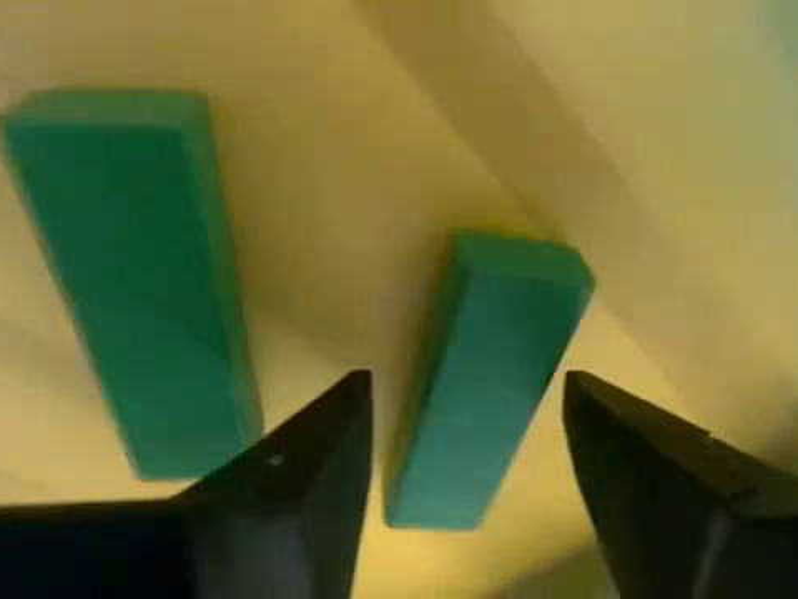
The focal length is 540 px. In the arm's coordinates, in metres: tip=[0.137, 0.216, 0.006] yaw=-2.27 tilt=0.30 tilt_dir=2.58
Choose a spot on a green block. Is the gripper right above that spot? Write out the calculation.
Green block: at (482, 381)
Going straight down, the gripper lands at: (485, 389)
Error right in the image ≈ 0.000 m
Error up in the image ≈ 0.001 m
Image right, in the arm's axes = (cos(yaw), sin(yaw)) = (cos(-2.27), sin(-2.27)) = (-0.644, -0.765)
Image up, in the arm's axes = (-sin(yaw), cos(yaw)) = (0.765, -0.644)
Move = error right · image right + error up · image up = 0.000 · (-0.644, -0.765) + 0.001 · (0.765, -0.644) = (0.001, -0.001) m
Target = tip + move = (0.137, 0.216) + (0.001, -0.001) = (0.138, 0.215) m
Distance to move = √(0.001² + (-0.001)²) = 0.001 m
Lined up (within 0.02 m)? 0.001 < 0.02, so yes
